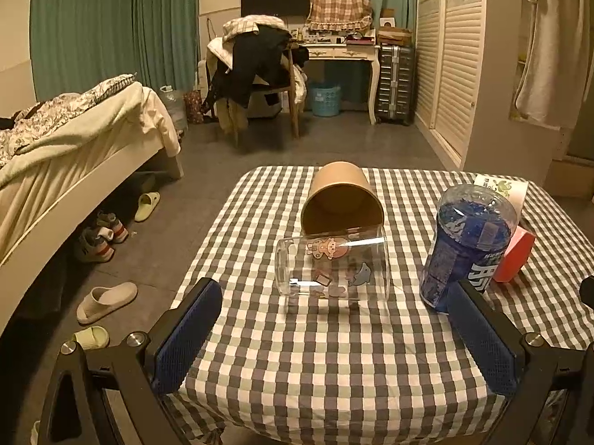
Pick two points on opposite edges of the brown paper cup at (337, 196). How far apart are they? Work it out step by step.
Physical size ≈ 7.4 cm
Opposite edges: (306, 201), (372, 191)
Apparent size = √((372 − 306)² + (201 − 191)²) = 67 px
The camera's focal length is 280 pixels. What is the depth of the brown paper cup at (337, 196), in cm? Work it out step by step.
Depth = focal length × physical size / apparent size = 280 × 7.4 / 67 = 30.9 cm
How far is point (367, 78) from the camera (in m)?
2.40
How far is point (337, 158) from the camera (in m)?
1.77
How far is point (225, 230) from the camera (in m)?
0.33
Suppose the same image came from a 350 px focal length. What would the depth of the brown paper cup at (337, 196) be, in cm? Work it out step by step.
Depth = focal length × physical size / apparent size = 350 × 7.4 / 67 = 38.7 cm
